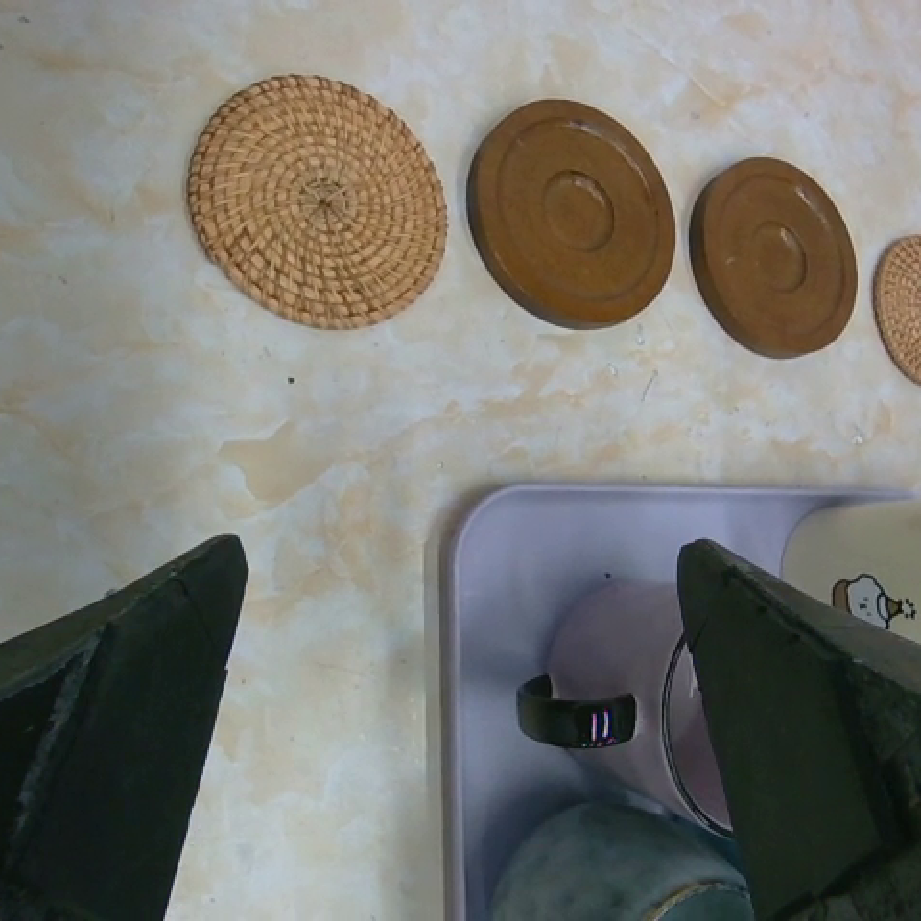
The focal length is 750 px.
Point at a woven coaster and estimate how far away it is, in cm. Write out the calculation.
Location: (317, 202)
Edge pixels: (222, 106), (414, 298)
Apparent size = sqrt((414 - 222)^2 + (298 - 106)^2) = 272 px
Physical size ≈ 10.6 cm
Depth = focal length * physical size / apparent size = 750 * 10.6 / 272 = 29.2 cm
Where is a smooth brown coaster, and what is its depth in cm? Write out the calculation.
Location: (774, 258)
Edge pixels: (727, 169), (818, 350)
Apparent size = sqrt((818 - 727)^2 + (350 - 169)^2) = 203 px
Physical size ≈ 10.8 cm
Depth = focal length * physical size / apparent size = 750 * 10.8 / 203 = 39.9 cm
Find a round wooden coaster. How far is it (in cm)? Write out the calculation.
Location: (568, 196)
Edge pixels: (517, 109), (622, 319)
Apparent size = sqrt((622 - 517)^2 + (319 - 109)^2) = 235 px
Physical size ≈ 10.7 cm
Depth = focal length * physical size / apparent size = 750 * 10.7 / 235 = 34.1 cm
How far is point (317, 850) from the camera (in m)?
0.277
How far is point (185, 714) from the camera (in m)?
0.120
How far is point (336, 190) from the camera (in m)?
0.306
